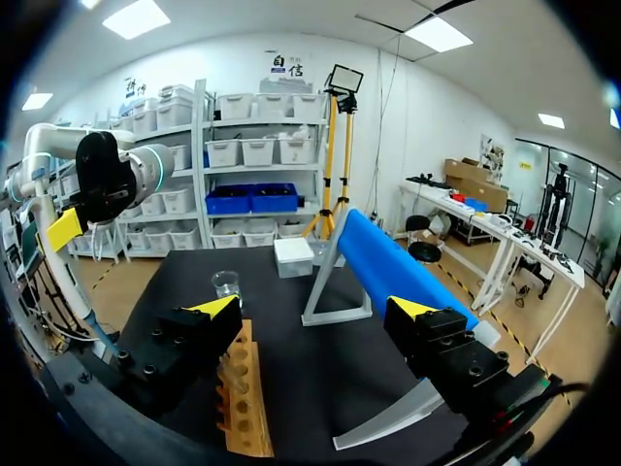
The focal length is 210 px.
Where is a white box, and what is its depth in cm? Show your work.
Location: (293, 256)
Edge pixels: (276, 259), (313, 255)
Apparent span = sqrt((313 - 276)**2 + (259 - 255)**2) = 37 px
Actual span ~ 10.8 cm
Distance = focal length * actual span / apparent span = 210 * 10.8 / 37 = 61.3 cm
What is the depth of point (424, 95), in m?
2.244
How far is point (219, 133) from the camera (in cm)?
186.9
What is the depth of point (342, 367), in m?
0.318
